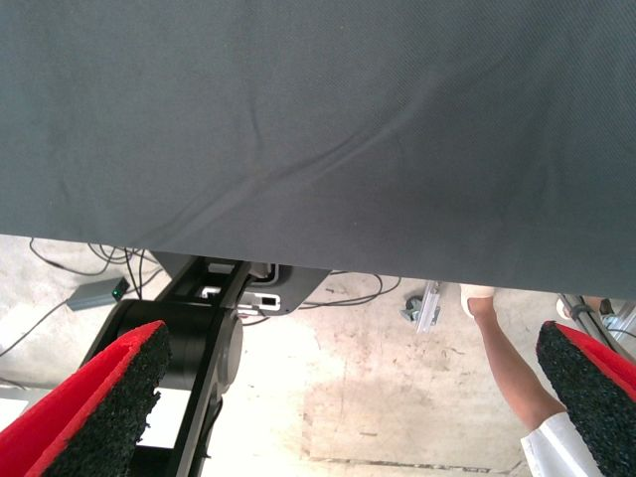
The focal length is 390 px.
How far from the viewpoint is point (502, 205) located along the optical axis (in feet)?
0.734

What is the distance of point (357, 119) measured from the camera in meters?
0.198

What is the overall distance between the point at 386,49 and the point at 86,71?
0.148 m

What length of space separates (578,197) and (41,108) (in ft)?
0.988

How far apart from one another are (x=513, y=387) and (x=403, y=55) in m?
1.049

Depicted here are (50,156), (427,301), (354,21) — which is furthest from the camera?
(427,301)

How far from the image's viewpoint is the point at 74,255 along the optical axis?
1.474m

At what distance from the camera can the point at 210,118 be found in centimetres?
20.1

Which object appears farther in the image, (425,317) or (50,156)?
(425,317)

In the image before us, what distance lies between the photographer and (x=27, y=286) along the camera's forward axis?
1.584 meters

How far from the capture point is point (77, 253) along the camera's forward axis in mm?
1470

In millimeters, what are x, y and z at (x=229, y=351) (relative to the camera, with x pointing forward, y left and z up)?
(539, 130, -149)

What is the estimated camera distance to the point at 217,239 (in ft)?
0.804

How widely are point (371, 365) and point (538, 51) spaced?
1759 millimetres

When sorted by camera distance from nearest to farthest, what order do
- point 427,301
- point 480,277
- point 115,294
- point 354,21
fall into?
point 354,21 < point 480,277 < point 427,301 < point 115,294

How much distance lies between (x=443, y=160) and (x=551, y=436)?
0.894 meters

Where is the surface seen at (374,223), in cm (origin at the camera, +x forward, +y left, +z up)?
(23.5, -3.2, 1.4)

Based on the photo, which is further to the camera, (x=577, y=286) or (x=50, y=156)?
(x=577, y=286)

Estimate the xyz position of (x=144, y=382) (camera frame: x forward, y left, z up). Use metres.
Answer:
(0.085, 0.040, -0.031)

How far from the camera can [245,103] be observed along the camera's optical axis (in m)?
0.196

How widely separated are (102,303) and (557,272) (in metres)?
1.630

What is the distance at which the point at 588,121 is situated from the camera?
0.194m

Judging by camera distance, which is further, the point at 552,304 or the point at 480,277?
the point at 552,304
